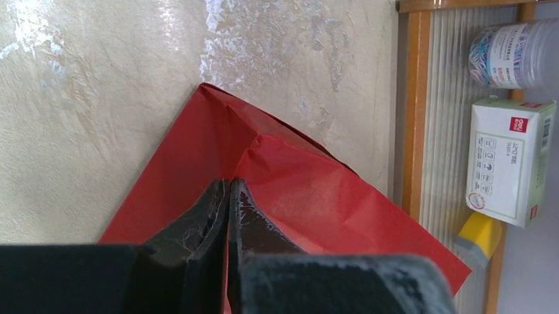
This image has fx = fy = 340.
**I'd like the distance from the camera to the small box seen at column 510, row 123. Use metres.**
About 0.295 m.

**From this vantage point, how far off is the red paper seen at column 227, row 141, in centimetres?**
About 17.5 cm.

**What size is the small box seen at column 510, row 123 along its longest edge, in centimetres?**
About 11.5 cm.

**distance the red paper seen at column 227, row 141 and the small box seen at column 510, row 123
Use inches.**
About 10.7 in.

